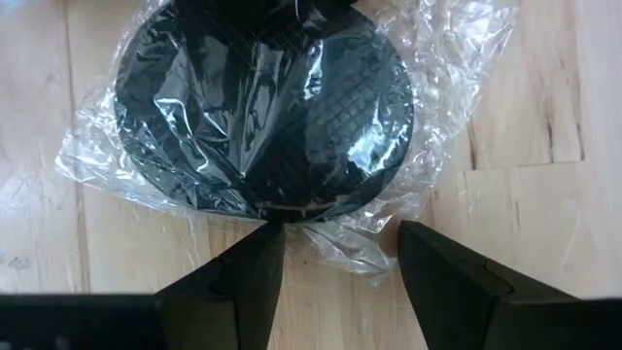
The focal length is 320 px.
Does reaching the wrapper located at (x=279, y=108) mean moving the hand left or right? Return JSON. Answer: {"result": "left"}
